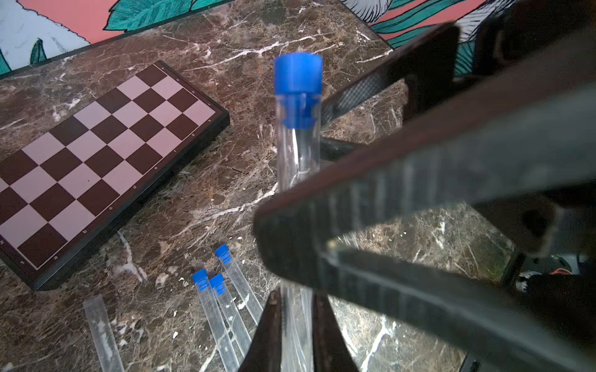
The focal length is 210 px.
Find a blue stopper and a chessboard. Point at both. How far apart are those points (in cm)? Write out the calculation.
Blue stopper: pixel (216, 281), depth ≈ 25.1 cm
Chessboard: pixel (77, 181), depth ≈ 24.9 cm
Offset in the image plane ≈ 19.9 cm
Depth offset = 25.1 − 24.9 = 0.2 cm
Distance = √(offset in the image plane² + depth offset²) = √(19.9² + 0.2²) = 19.9 cm
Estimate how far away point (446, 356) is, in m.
0.274
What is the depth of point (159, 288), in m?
0.247
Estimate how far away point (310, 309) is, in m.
0.088
